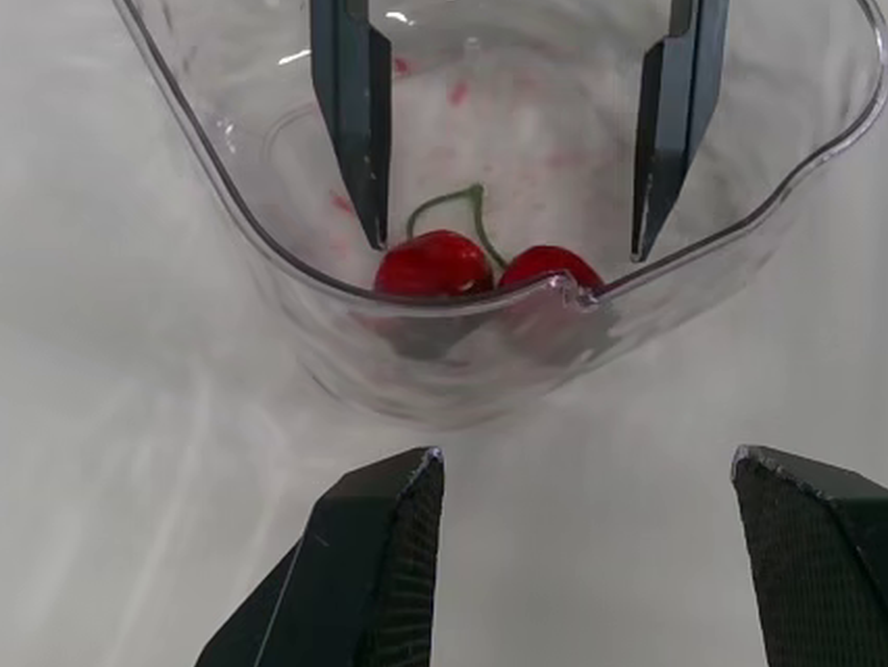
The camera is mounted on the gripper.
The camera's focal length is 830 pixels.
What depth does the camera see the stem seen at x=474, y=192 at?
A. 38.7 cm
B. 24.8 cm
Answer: B
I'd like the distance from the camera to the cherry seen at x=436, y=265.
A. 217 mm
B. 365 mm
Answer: A
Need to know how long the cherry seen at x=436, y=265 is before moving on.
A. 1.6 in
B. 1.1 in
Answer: B
